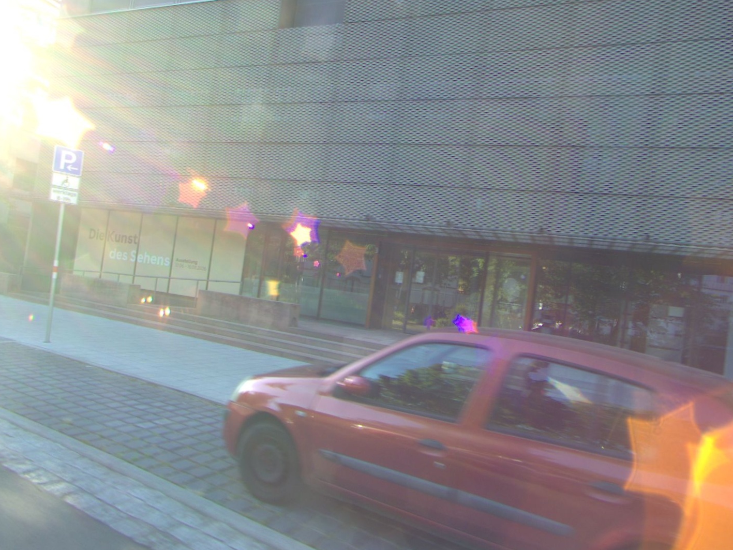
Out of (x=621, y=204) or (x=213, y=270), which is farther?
(x=213, y=270)

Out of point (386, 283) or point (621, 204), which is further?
point (386, 283)

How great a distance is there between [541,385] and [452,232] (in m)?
8.79

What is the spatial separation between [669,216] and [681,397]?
10179 millimetres

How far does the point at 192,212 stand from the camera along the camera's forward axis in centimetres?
1503

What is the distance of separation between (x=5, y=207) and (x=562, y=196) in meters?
26.0

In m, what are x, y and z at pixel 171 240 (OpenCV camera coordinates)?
(-6.62, -1.12, 17.29)

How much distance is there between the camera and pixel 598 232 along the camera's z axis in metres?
11.7

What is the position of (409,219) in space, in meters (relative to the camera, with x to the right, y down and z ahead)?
(1.12, -1.37, 13.29)

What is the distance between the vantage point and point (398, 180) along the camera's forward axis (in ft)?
44.5

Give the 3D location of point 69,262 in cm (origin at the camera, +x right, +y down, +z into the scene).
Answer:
(-1109, -45, 1890)

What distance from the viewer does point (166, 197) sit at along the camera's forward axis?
60.5 ft

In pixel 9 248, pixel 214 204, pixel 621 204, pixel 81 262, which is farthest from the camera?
pixel 9 248

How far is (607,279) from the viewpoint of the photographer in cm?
2171

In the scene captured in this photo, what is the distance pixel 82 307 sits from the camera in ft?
45.9

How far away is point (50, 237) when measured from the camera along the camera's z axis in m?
18.9

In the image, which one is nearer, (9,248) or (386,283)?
(386,283)

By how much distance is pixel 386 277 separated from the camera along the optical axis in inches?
565

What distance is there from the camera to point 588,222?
38.6 ft

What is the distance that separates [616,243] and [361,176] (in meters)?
6.62

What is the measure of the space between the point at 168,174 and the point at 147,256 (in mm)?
3001

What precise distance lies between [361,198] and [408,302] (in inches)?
119

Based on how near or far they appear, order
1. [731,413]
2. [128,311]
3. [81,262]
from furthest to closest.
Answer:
[81,262]
[128,311]
[731,413]
